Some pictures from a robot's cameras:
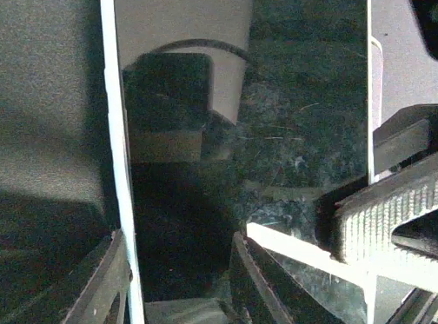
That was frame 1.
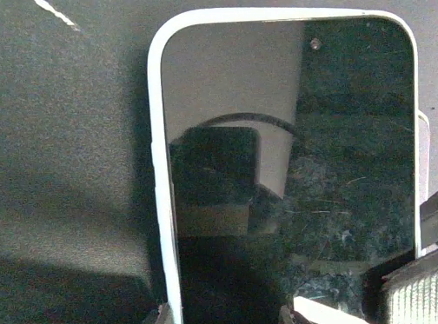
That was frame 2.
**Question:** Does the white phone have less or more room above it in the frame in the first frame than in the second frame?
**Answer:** less

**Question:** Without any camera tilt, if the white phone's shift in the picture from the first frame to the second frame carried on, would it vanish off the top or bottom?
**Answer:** bottom

